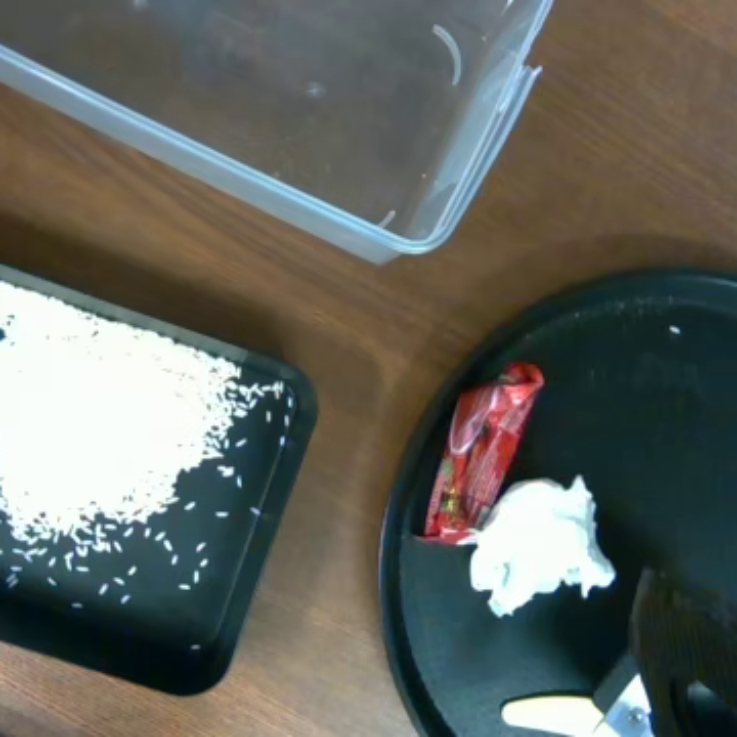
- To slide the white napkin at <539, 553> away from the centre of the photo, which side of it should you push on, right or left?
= left
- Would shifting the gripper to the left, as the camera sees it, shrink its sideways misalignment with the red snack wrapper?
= no
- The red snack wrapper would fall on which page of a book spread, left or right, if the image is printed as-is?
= right
